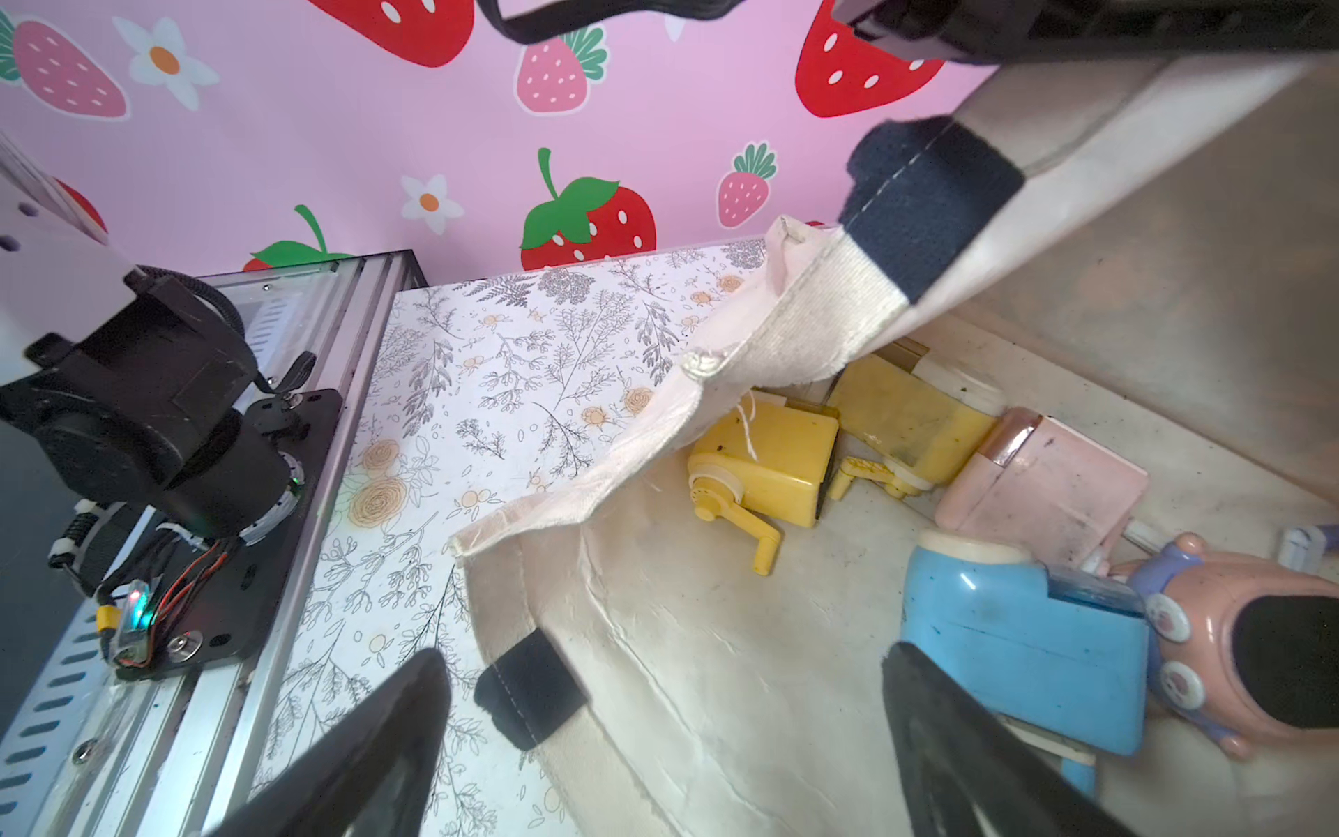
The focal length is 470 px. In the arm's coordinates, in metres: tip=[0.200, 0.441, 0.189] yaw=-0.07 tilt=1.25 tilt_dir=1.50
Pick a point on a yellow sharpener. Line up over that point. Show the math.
Yellow sharpener: pixel (768, 464)
Where the gripper would land: (663, 815)
Error right in the image ≈ 0.062 m
Error up in the image ≈ 0.147 m
Image right, in the arm's axes = (cos(yaw), sin(yaw)) = (cos(-0.07), sin(-0.07)) = (0.998, -0.070)
Image up, in the arm's axes = (-sin(yaw), cos(yaw)) = (0.070, 0.998)
Move = error right × image right + error up × image up = 0.062 × (0.998, -0.070) + 0.147 × (0.070, 0.998) = (0.072, 0.142) m
Goal = tip + move = (0.200, 0.441) + (0.072, 0.142) = (0.272, 0.583) m
Distance to move = √(0.072² + 0.142²) = 0.159 m
Lined up already (within 0.02 m)? 0.159 ≥ 0.02, so no
